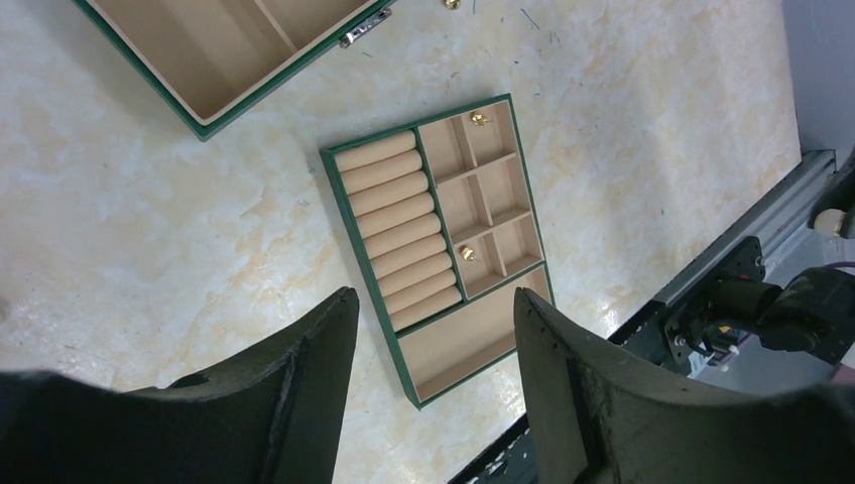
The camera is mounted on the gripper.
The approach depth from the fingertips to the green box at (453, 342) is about 0.097 metres.
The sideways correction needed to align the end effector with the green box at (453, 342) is 0.016 metres to the right.
